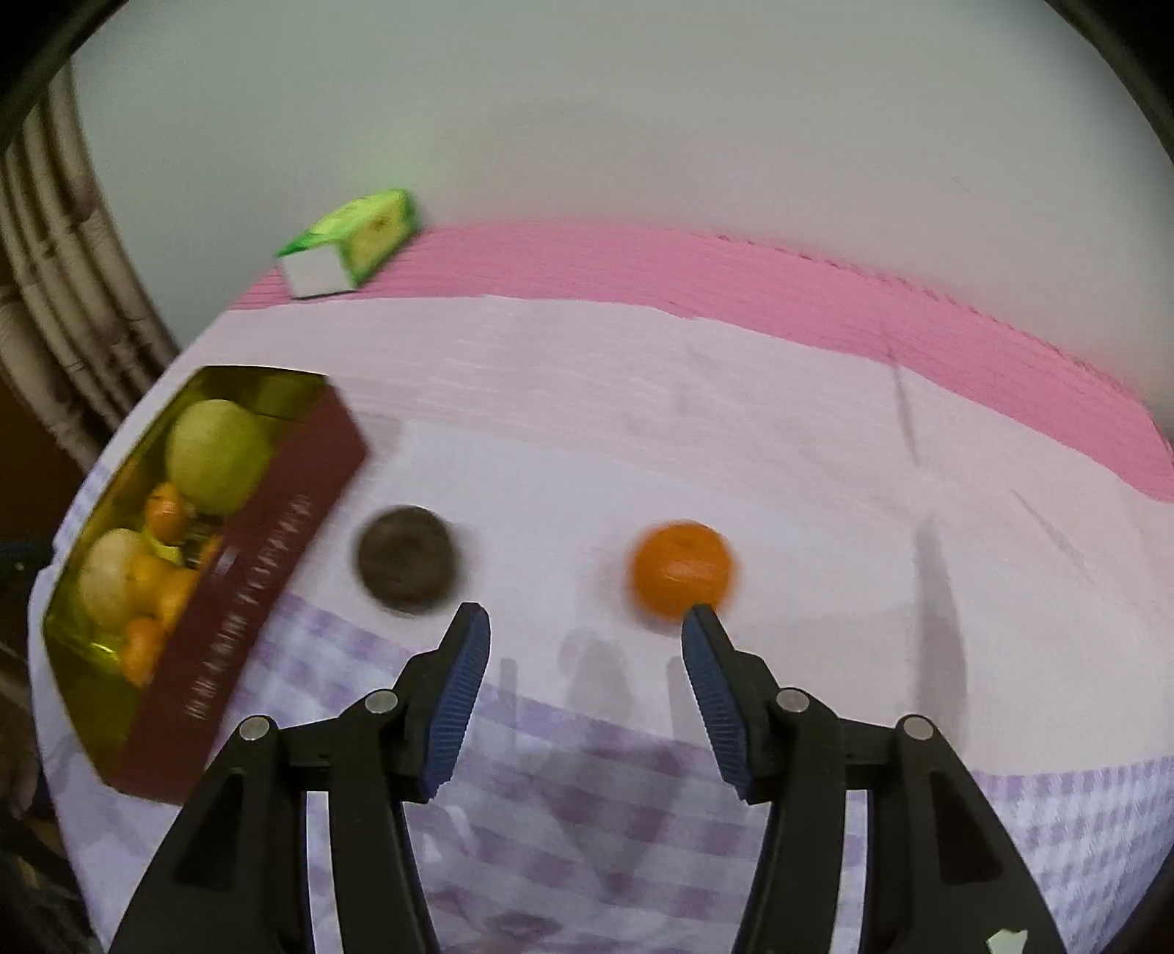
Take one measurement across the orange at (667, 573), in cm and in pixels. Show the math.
Physical span: about 3.5 cm
Edge pixels: (631, 586), (729, 552)
Apparent span = sqrt((729 - 631)^2 + (586 - 552)^2) = 104 px
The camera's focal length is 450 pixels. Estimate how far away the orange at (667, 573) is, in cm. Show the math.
Depth = focal length * physical span / apparent span = 450 * 3.5 / 104 = 15.1 cm
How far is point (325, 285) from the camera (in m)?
0.35
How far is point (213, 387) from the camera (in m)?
0.24
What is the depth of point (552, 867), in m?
0.11
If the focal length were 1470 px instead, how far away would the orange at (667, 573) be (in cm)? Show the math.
Depth = focal length * physical span / apparent span = 1470 * 3.5 / 104 = 49.5 cm
